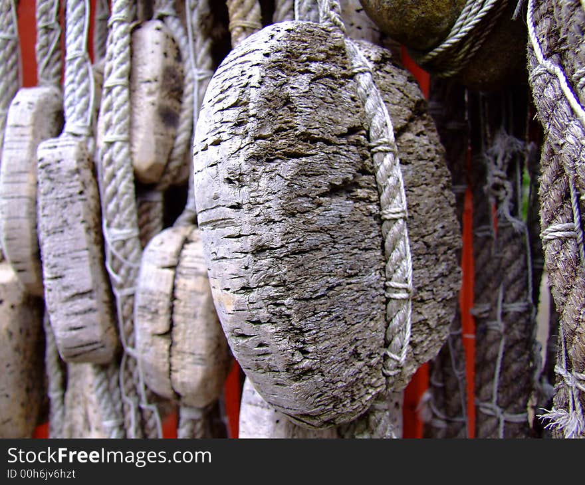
Operator: How big is the oval cork float at (314, 224) along its longest side in meters?
Robot: 0.160 m
Operator: I'm curious how wide the oval cork float at (314, 224) is. Answer in meters.
Robot: 0.101 m
Operator: Range to the oval cork float at (314, 224) in meters?
Robot: 0.224 m
